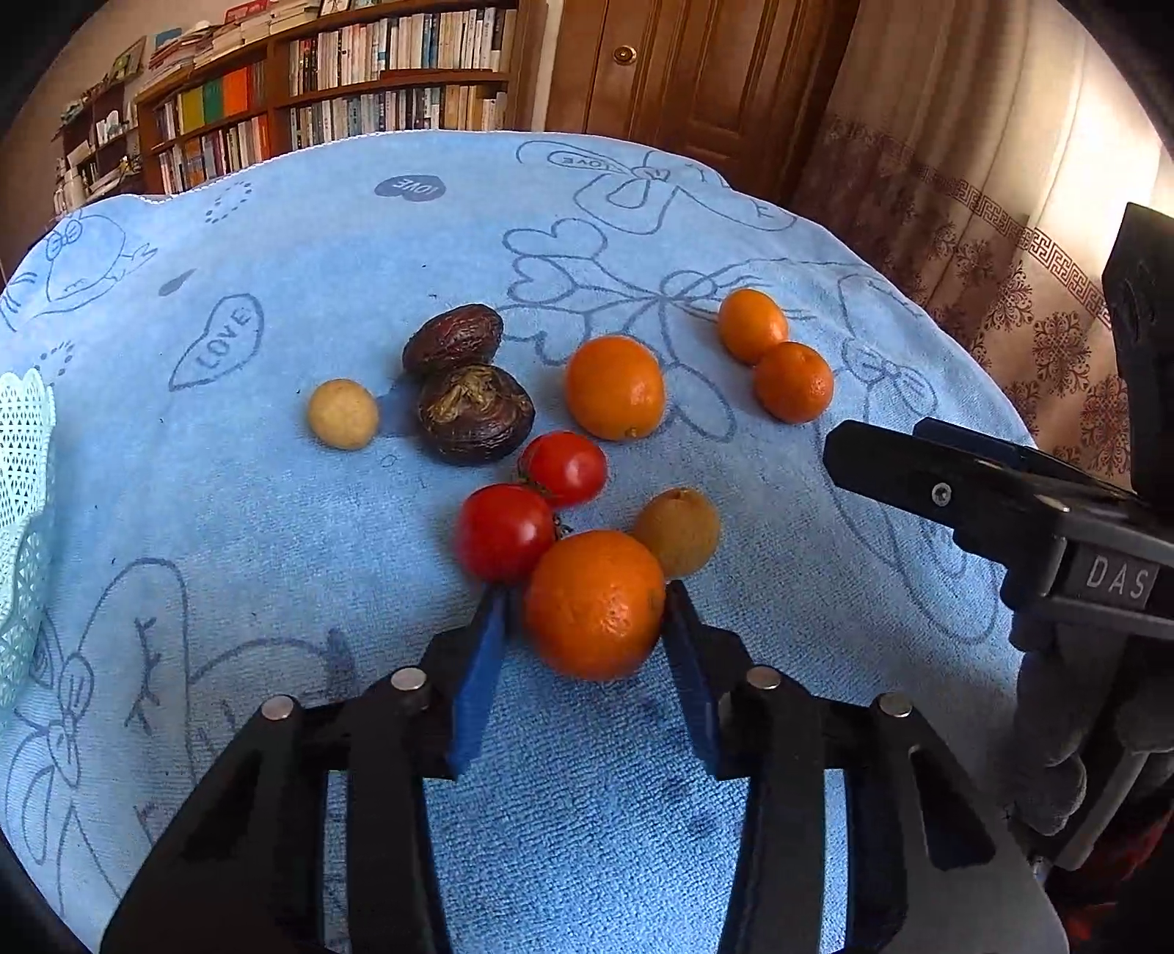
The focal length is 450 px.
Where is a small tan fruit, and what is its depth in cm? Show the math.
Location: (679, 525)
Edge pixels: (654, 497), (706, 561)
Size in the image = √((706 - 654)² + (561 - 497)²) = 82 px
Actual size ≈ 2.5 cm
Depth = focal length · actual size / size in the image = 450 · 2.5 / 82 = 13.7 cm
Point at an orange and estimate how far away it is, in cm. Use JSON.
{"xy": [596, 588], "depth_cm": 10.1}
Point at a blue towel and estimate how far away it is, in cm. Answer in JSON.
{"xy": [234, 561], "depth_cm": 11.6}
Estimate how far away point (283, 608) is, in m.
0.111
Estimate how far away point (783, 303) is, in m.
0.276
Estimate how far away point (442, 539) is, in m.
0.136
